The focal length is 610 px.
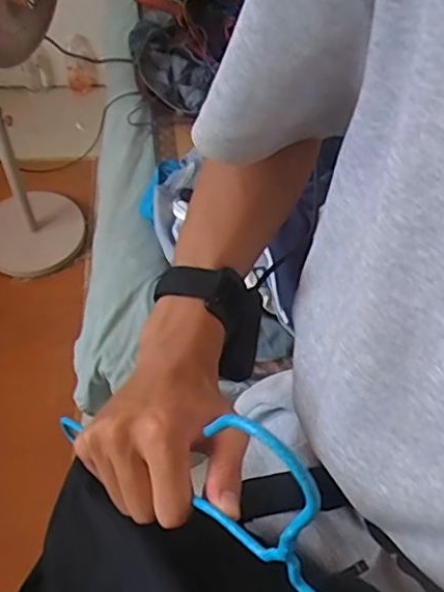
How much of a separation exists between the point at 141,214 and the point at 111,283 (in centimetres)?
19.9

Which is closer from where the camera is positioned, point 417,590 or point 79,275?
point 417,590

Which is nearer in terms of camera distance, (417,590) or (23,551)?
(417,590)

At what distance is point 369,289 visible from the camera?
309 millimetres

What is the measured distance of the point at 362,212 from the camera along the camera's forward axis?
36.9cm

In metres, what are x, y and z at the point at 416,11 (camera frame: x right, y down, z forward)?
(0.085, -0.125, 0.278)

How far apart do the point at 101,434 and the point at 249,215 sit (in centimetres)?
18.6

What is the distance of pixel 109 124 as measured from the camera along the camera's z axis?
57.59 inches

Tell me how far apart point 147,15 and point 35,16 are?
0.50 m

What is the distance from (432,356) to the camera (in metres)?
0.30

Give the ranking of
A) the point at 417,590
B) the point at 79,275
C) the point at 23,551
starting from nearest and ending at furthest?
1. the point at 417,590
2. the point at 23,551
3. the point at 79,275

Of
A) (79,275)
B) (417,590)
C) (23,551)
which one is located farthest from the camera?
(79,275)

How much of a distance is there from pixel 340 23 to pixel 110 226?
0.99m

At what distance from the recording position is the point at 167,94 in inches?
58.27

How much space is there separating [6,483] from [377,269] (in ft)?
4.63

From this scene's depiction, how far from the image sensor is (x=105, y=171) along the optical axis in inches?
53.16

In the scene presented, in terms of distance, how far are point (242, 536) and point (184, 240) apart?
217mm

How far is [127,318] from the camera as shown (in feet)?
3.78

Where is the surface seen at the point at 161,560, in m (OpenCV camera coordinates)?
(-0.035, 0.149, 0.340)

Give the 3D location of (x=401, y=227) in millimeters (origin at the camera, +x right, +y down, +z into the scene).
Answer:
(81, -31, 285)

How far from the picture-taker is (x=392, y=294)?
0.30m

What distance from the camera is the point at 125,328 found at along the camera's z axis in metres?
1.14
